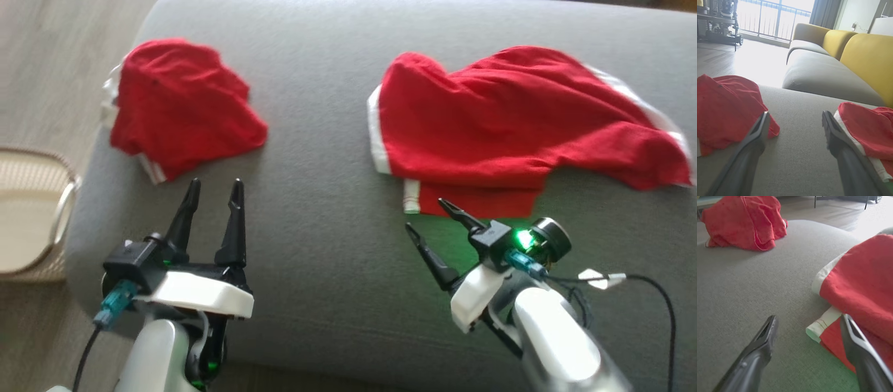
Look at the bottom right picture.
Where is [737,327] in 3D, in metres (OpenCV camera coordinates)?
(-0.066, 0.039, 0.179)

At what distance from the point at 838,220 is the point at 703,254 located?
5.760 ft

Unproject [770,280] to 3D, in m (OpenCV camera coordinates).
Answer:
(-0.036, -0.020, 0.235)

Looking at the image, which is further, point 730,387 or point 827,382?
point 827,382

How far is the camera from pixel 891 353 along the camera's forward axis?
0.118 metres

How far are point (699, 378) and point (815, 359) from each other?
0.385 feet

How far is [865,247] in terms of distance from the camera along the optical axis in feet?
0.720

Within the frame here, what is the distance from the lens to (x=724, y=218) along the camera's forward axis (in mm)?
332

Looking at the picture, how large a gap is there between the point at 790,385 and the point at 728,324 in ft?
0.345

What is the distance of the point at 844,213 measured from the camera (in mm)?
1977

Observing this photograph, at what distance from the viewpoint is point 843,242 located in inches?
13.22

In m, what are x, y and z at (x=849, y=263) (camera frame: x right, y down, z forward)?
(0.076, -0.042, 0.210)

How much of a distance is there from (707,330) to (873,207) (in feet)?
9.121

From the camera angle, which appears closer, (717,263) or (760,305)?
(760,305)

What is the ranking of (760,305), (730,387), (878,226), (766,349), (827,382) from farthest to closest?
(878,226)
(760,305)
(827,382)
(766,349)
(730,387)

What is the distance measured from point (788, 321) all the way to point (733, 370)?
0.108m

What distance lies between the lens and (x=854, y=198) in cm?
253.2

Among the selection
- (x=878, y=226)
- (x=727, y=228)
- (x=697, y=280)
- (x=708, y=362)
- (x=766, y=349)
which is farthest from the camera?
(x=878, y=226)

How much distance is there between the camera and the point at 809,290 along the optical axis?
210 millimetres

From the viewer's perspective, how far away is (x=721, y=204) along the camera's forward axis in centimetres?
34.5

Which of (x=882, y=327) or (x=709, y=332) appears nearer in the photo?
(x=882, y=327)

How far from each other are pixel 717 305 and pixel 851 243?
286mm

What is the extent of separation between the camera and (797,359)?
14.1 cm
